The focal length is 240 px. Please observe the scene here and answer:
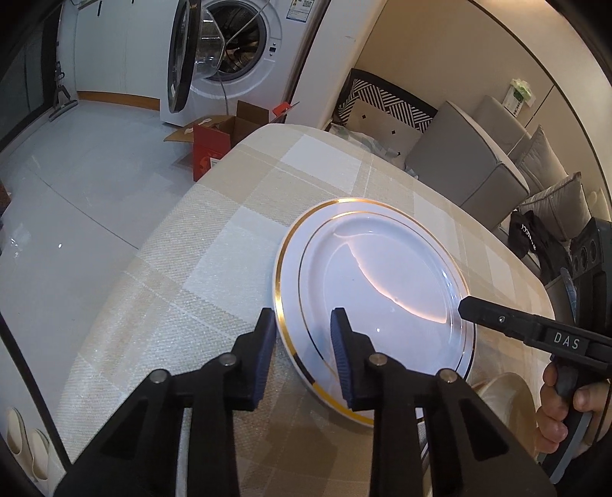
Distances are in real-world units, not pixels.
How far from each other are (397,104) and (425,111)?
0.168m

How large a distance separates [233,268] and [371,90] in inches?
51.84

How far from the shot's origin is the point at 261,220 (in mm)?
162

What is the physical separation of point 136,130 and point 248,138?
3.564 ft

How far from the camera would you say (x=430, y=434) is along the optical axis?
0.162ft

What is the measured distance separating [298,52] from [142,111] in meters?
0.973

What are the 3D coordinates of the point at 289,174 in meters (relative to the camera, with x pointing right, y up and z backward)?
(-0.012, 0.070, -0.198)

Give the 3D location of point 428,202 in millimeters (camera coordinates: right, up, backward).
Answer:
(157, 65, -259)

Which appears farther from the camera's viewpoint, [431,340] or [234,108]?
[234,108]

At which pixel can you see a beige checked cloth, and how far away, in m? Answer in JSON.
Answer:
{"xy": [214, 244], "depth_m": 0.140}

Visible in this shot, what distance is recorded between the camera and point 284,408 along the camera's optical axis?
0.102 metres

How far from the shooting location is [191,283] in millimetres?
122

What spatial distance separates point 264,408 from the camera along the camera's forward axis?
0.099 meters

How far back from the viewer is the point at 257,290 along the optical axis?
0.133m

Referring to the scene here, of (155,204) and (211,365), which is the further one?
(155,204)

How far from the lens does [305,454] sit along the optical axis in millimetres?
89

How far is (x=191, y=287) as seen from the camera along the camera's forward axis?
0.398 feet

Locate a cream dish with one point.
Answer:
[505, 398]

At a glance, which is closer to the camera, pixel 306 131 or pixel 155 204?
pixel 306 131
